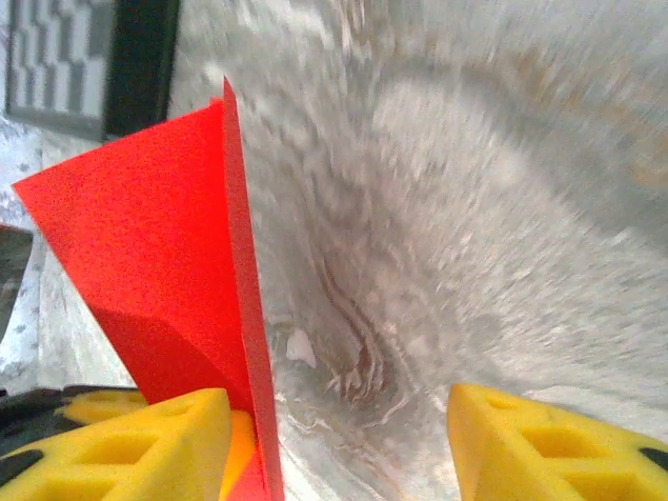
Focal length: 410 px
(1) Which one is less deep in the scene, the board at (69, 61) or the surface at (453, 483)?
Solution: the surface at (453, 483)
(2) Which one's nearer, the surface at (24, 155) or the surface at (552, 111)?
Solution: the surface at (552, 111)
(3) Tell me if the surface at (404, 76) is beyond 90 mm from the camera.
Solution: yes
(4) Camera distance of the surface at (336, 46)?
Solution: 193 mm
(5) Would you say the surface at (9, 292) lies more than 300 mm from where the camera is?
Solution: no
